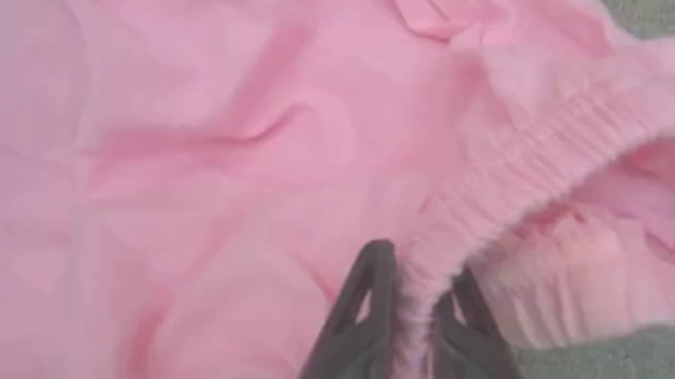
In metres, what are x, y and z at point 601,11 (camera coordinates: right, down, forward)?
(0.070, -0.048, 0.136)

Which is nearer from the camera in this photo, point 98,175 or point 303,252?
point 303,252

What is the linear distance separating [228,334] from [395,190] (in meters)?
0.059

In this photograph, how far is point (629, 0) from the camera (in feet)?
0.485

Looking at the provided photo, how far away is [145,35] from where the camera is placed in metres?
0.169

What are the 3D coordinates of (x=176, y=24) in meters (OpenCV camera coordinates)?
(-0.049, -0.051, 0.169)

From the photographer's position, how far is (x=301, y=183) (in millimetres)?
157

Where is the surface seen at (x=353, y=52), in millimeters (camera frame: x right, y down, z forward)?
(5, -42, 163)

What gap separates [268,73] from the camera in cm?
16.4

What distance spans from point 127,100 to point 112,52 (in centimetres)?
1.7

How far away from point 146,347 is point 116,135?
0.207 feet

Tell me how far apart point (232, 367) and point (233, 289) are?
0.021 meters

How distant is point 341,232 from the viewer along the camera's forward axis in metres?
0.146

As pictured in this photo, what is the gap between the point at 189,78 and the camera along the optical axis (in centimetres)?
16.4

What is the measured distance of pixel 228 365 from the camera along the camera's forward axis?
0.141m

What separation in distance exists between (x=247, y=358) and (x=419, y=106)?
83mm

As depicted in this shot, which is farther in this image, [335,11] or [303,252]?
[335,11]

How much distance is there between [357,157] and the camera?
0.154 m

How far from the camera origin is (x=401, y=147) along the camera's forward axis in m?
0.150

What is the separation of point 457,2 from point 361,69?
0.111 ft
